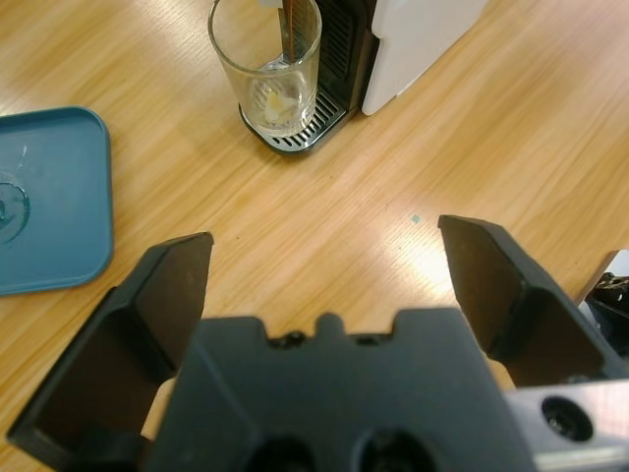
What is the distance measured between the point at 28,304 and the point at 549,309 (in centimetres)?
36.9

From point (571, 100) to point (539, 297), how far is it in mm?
376

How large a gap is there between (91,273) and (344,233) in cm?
22.7

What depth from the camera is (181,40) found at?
29.7 cm

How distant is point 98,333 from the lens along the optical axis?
0.216 feet

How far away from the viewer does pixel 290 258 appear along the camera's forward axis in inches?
10.84

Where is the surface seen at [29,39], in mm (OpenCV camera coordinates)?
(-309, -228, 288)

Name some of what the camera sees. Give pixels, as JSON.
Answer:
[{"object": "tumbler", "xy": [265, 65]}]

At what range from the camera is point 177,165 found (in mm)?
280

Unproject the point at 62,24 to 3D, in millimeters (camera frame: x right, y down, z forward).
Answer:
(-274, -245, 293)

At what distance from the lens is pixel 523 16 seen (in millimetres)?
326

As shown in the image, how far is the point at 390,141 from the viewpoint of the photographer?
0.296 metres

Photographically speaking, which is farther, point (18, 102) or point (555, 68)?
point (555, 68)

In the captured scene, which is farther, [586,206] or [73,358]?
[586,206]

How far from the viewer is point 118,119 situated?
28.3 cm

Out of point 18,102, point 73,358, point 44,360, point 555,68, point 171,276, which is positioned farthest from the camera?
point 555,68

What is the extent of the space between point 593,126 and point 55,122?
556 millimetres

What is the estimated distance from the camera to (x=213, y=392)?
0.046m
